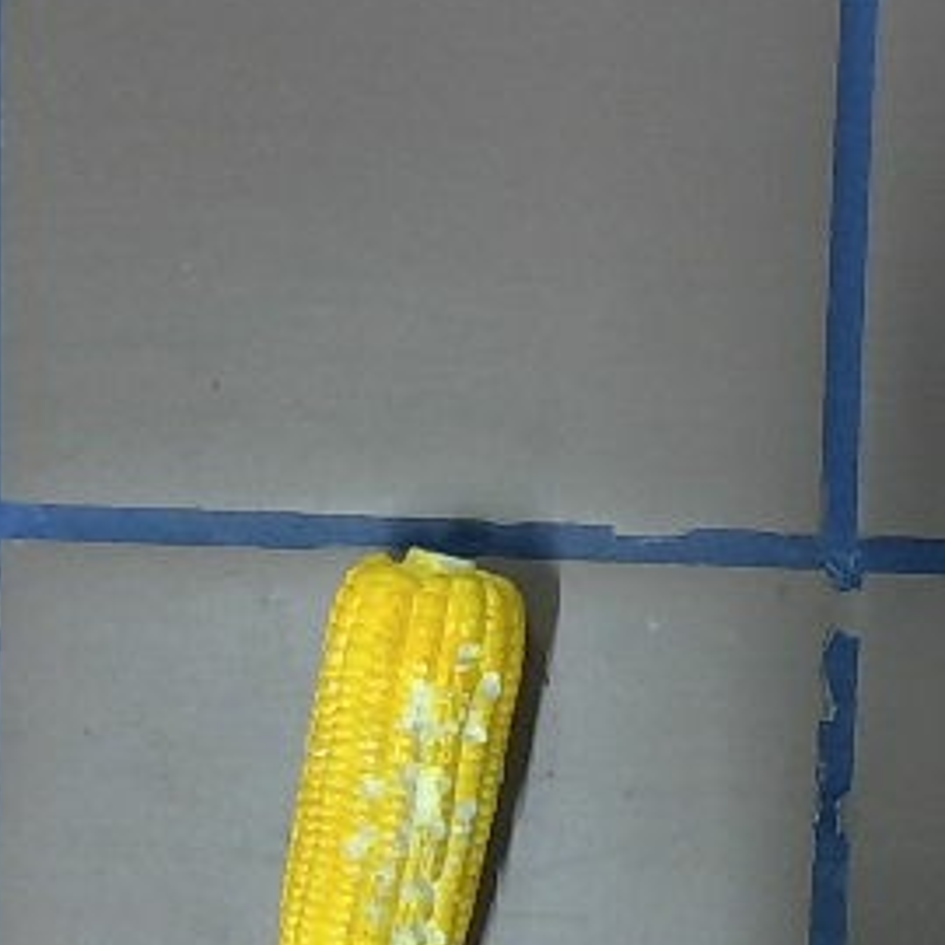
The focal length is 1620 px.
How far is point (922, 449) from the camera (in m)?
0.440
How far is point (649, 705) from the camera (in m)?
0.447
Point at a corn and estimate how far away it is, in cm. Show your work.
Position in the image: (428, 631)
Edge pixels: (287, 873), (469, 905)
Size in pixels = sqrt((469 - 287)^2 + (905 - 873)^2) = 185 px
Actual size ≈ 4.7 cm
Distance = focal length * actual size / size in pixels = 1620 * 4.7 / 185 = 41.2 cm
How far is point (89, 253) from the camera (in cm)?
44.6
